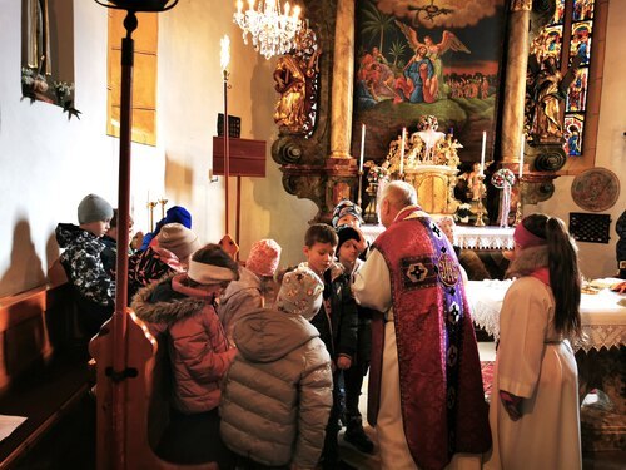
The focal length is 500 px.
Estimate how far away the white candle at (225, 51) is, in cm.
325.2
